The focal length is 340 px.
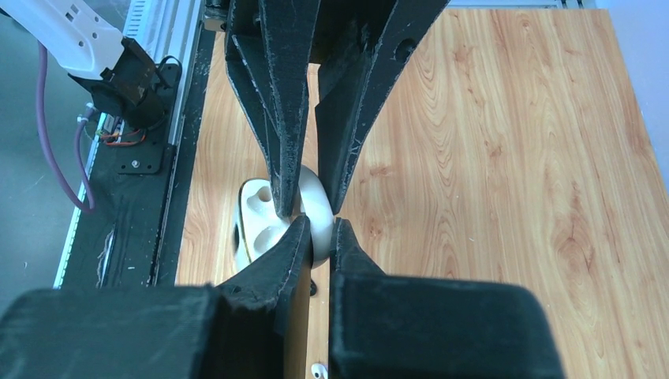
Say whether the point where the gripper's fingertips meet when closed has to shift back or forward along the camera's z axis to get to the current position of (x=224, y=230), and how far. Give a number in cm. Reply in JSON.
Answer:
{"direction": "forward", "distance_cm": 33.3}

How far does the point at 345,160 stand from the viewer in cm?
14.2

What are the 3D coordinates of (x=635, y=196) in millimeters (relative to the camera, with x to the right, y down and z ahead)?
(446, 13, 491)

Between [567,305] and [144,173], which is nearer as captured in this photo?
[567,305]

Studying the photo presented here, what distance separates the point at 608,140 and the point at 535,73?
15.5cm

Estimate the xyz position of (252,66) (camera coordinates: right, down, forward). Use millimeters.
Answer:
(-32, -49, 138)

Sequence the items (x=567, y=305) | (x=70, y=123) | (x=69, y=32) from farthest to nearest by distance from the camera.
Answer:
(x=70, y=123) > (x=567, y=305) > (x=69, y=32)

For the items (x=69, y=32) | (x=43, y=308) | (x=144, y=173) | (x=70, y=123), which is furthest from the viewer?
(x=70, y=123)

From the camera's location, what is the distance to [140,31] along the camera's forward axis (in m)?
0.603

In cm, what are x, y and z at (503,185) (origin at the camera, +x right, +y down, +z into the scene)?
(25.6, -0.3, 50.0)

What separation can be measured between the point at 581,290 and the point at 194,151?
0.588 metres

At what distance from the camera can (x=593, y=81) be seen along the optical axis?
558mm

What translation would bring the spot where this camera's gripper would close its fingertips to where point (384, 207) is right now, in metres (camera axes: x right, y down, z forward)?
(0.083, 0.011, 0.342)

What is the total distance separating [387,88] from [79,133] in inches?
22.76

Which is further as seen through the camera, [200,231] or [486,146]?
[486,146]

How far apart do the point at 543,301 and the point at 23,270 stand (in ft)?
2.333

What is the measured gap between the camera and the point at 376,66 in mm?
124

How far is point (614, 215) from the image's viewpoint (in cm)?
48.3

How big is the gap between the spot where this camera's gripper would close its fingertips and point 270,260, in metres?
0.054

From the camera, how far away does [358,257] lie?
9.9cm

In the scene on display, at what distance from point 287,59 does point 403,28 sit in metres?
0.042

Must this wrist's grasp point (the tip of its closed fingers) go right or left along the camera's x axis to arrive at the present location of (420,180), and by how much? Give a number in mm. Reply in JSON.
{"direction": "right", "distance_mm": 138}

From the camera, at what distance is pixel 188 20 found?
0.613 metres

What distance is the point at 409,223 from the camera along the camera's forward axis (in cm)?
48.3

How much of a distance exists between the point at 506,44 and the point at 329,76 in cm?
55.9

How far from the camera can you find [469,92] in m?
0.555

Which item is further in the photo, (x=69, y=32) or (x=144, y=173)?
(x=144, y=173)
